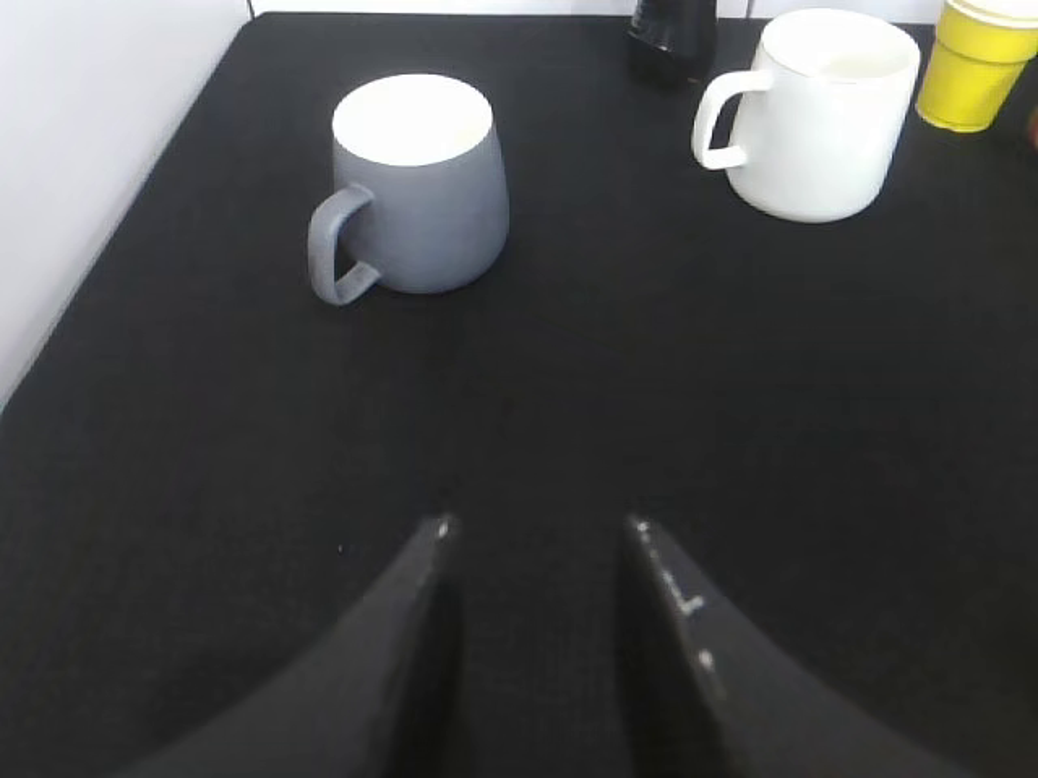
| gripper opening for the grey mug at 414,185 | 8.7cm |
